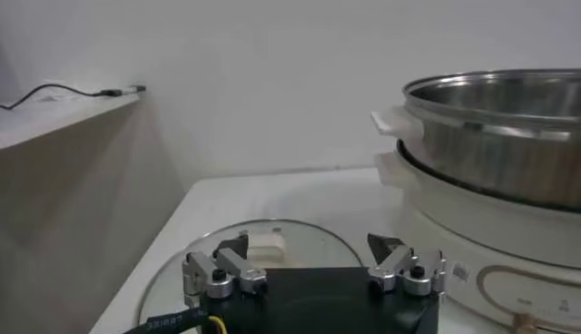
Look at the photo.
Please report the distance between the lens and the spot at pixel (219,216).
Options: 424 cm | 215 cm | 109 cm | 55 cm
55 cm
Which is more close to camera, the spot at pixel (283,111) or the spot at pixel (200,247)?
Options: the spot at pixel (283,111) | the spot at pixel (200,247)
the spot at pixel (200,247)
What depth would a depth sensor at the camera report for the spot at pixel (248,62)?
Options: 220 cm | 416 cm | 61 cm | 116 cm
61 cm
whether the spot at pixel (121,124) is farther from the viewer than the spot at pixel (426,221)
Options: No | Yes
Yes
What's the depth of the spot at pixel (147,225) in this frame?
Options: 78 cm | 128 cm
78 cm
From the spot at pixel (248,62), how far is the spot at pixel (200,247)?
Options: 18 cm | 167 cm | 79 cm | 38 cm
38 cm
